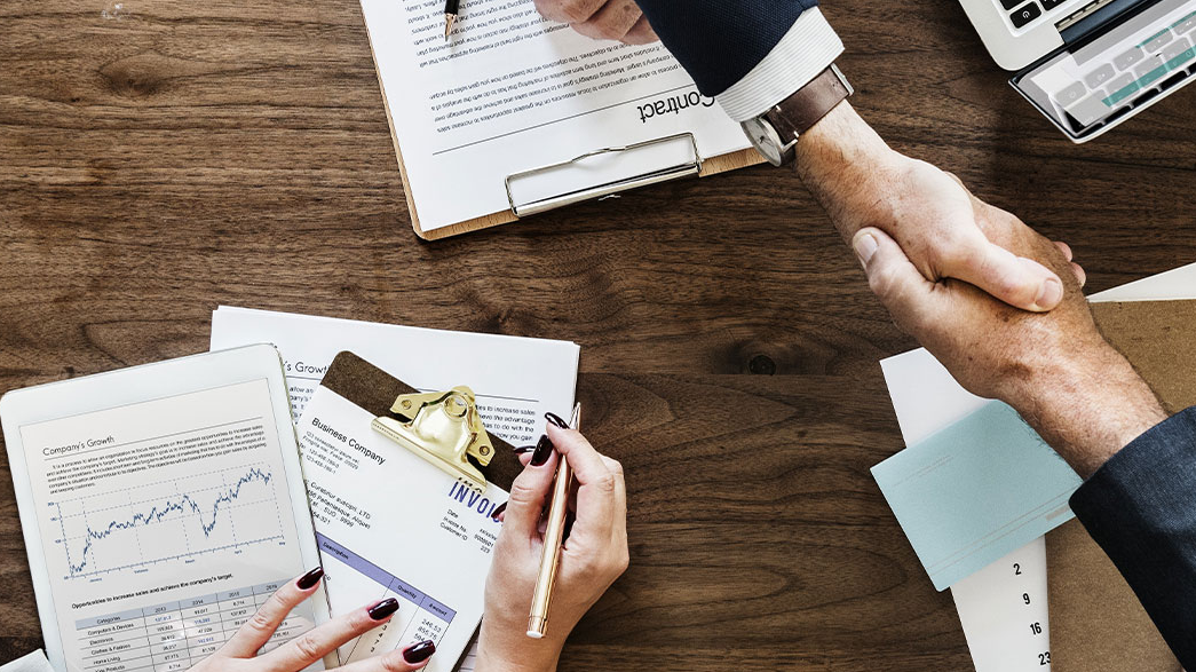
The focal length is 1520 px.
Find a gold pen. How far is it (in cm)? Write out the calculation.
Position in the image: (552, 542)
Edge pixels: (536, 637), (576, 405)
Apparent size = √((576 − 536)² + (637 − 405)²) = 235 px
Real size ≈ 13.0 cm
Depth = focal length × real size ÷ apparent size = 1520 × 13.0 ÷ 235 = 84.1 cm
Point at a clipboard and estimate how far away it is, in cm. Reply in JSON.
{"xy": [600, 160], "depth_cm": 88.1}
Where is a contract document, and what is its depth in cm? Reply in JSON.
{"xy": [501, 32], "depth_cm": 88.5}
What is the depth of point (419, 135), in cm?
88.6
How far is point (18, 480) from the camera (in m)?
0.89
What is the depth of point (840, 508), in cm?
89.1
